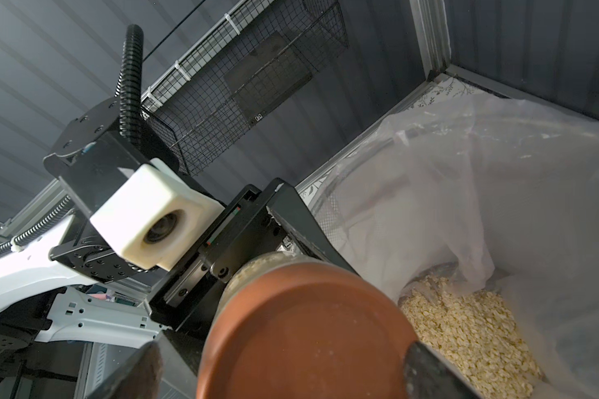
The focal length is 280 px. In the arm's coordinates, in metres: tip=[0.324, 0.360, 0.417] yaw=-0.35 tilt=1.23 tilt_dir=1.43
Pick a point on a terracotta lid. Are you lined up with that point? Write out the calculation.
Terracotta lid: at (309, 339)
Going straight down, the gripper lands at: (286, 358)
Gap right in the picture ≈ 0.013 m
Gap up in the picture ≈ 0.003 m
Picture right, in the arm's axes = (cos(yaw), sin(yaw)) = (cos(-0.35), sin(-0.35)) = (0.939, -0.343)
Picture up, in the arm's axes = (-sin(yaw), cos(yaw)) = (0.343, 0.939)
Move = gap right * picture right + gap up * picture up = 0.013 * (0.939, -0.343) + 0.003 * (0.343, 0.939) = (0.013, -0.002) m
Target = tip + move = (0.324, 0.360) + (0.013, -0.002) = (0.337, 0.358) m
Length of the move = sqrt(0.013^2 + (-0.002)^2) = 0.013 m
Lined up (within 0.02 m)? 0.013 < 0.02, so yes
